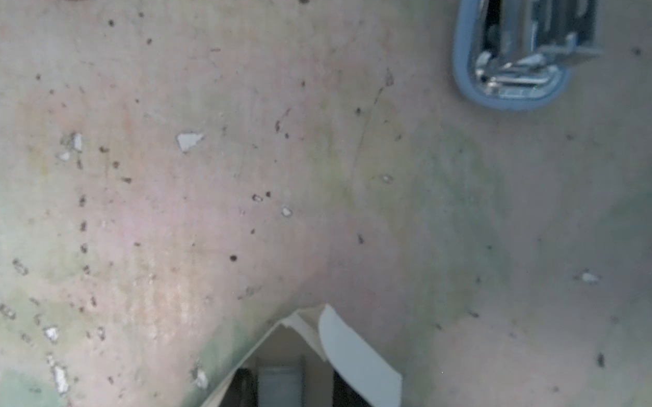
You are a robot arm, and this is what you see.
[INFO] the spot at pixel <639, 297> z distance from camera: 10.8 cm
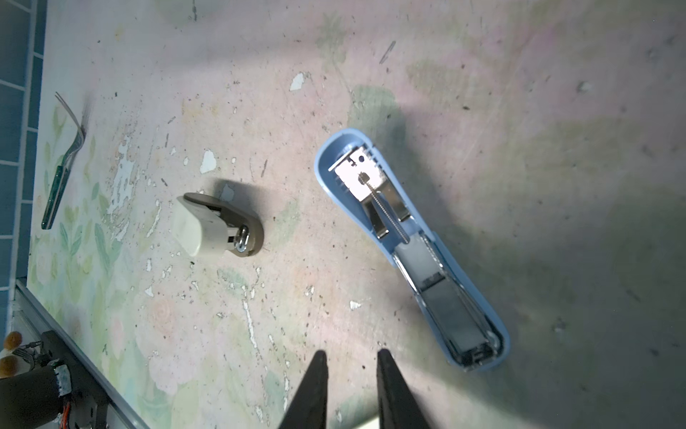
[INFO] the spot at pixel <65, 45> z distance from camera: 35.2 cm
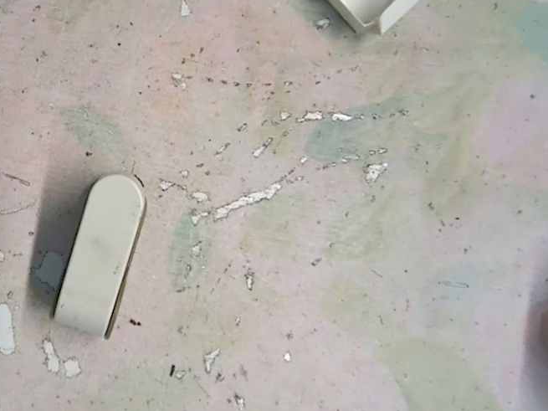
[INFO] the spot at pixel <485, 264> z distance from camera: 29.4 cm
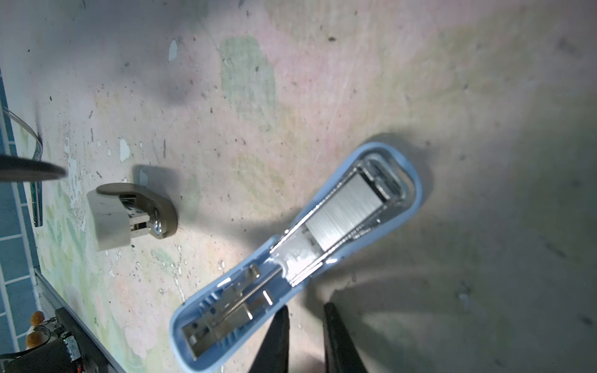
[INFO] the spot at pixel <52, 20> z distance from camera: 21.9 cm
